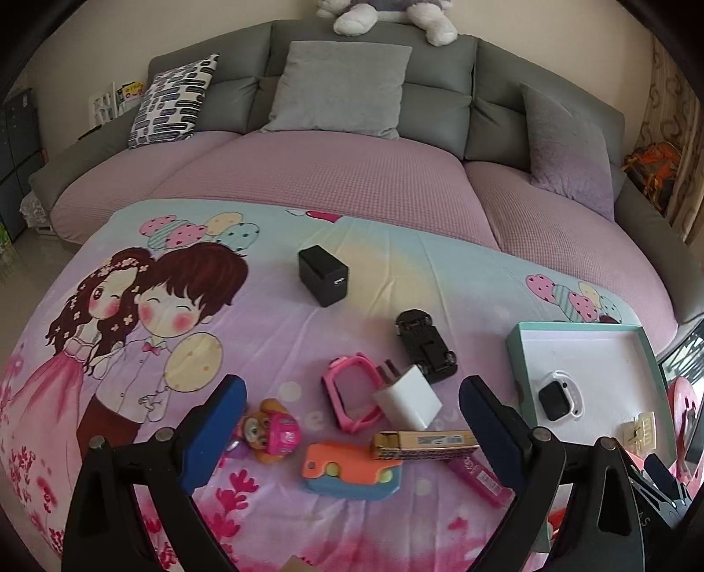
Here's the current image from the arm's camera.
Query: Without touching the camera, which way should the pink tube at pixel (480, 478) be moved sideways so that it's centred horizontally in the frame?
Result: left
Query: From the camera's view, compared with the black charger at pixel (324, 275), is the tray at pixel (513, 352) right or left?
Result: right
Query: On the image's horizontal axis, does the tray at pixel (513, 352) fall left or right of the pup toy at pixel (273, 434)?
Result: right
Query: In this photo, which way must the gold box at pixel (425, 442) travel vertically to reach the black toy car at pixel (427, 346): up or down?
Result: up
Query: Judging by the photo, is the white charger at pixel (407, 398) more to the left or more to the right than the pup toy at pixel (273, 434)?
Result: right
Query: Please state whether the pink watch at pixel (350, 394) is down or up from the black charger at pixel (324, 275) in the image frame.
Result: down
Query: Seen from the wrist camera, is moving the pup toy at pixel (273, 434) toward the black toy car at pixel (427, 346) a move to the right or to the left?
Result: right
